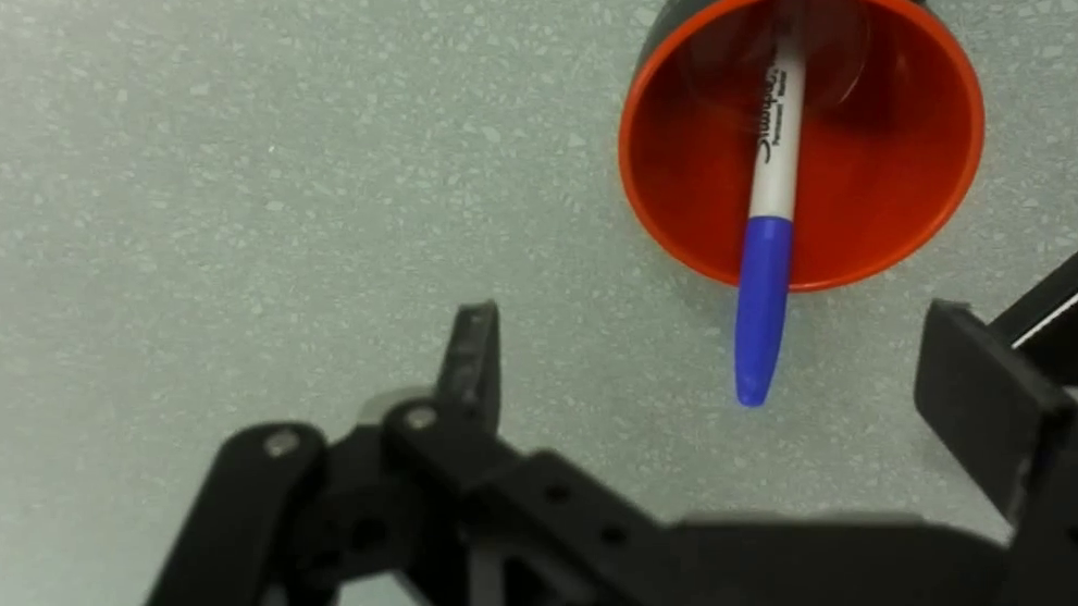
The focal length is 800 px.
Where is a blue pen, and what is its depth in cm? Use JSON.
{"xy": [763, 288], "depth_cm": 21.0}
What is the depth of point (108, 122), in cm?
34.0
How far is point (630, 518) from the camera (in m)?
0.088
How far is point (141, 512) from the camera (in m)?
0.508
